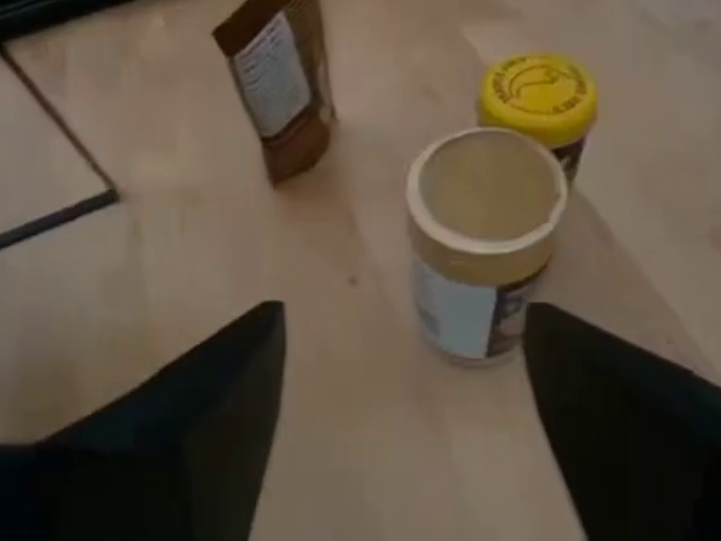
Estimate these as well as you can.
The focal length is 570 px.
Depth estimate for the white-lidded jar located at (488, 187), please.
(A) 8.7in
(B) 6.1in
(A) 8.7in
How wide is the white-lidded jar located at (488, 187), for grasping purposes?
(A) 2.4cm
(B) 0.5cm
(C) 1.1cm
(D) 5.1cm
(D) 5.1cm
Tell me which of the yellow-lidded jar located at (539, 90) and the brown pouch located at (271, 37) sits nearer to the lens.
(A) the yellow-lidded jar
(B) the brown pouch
(A) the yellow-lidded jar
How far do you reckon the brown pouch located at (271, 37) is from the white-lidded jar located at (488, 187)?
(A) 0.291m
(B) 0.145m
(B) 0.145m
